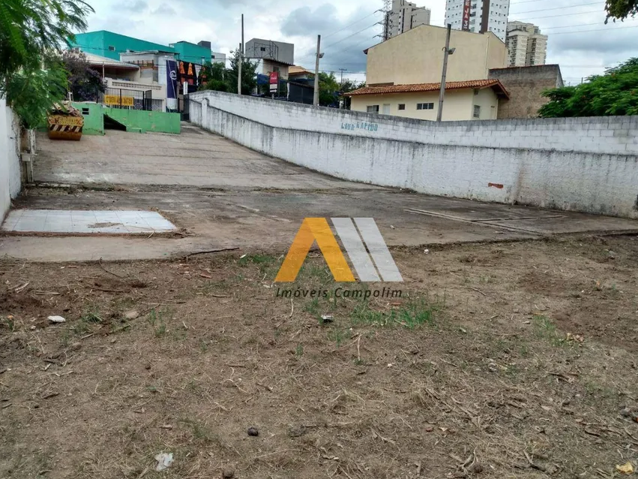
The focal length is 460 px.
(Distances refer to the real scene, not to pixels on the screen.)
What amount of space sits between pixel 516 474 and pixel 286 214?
7.15 meters

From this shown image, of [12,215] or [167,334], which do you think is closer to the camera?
[167,334]

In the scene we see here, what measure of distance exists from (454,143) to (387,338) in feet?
37.9

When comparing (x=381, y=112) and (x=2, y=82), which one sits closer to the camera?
(x=2, y=82)

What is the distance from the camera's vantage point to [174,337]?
11.3 ft

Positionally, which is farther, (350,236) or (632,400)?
(350,236)

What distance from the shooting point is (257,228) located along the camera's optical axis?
7409 millimetres

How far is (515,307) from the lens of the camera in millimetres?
4366

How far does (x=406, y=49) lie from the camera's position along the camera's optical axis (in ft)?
97.1

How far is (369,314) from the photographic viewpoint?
160 inches

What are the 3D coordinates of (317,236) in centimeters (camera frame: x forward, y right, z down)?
(693, -2, -4)

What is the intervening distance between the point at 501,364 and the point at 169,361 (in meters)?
2.29

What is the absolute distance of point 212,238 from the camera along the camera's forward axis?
646 centimetres

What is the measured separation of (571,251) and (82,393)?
6.45m

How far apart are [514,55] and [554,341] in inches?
2450

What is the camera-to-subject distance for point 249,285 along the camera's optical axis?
15.2 ft

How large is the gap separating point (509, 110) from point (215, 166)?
1835cm

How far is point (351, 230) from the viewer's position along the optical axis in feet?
25.0

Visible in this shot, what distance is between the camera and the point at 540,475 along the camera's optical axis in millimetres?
2197

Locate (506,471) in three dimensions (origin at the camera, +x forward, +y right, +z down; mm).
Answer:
(2215, 900, 1114)

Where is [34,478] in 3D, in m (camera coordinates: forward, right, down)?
(2.04, -1.25, 1.05)

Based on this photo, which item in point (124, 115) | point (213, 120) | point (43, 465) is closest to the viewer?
point (43, 465)

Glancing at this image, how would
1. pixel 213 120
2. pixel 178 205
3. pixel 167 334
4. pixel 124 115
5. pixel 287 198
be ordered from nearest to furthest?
pixel 167 334, pixel 178 205, pixel 287 198, pixel 124 115, pixel 213 120
